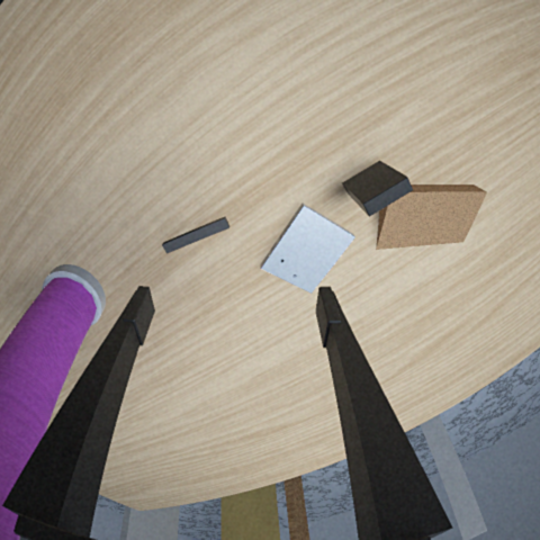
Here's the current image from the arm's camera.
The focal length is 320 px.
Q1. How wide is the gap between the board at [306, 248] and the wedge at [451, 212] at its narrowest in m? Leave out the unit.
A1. 0.03

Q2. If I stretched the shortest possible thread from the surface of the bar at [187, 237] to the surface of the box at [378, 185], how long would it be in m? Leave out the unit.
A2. 0.13

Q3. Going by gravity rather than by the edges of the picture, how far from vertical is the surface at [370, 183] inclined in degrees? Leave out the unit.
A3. 0

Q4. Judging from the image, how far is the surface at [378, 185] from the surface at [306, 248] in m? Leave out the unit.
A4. 0.11

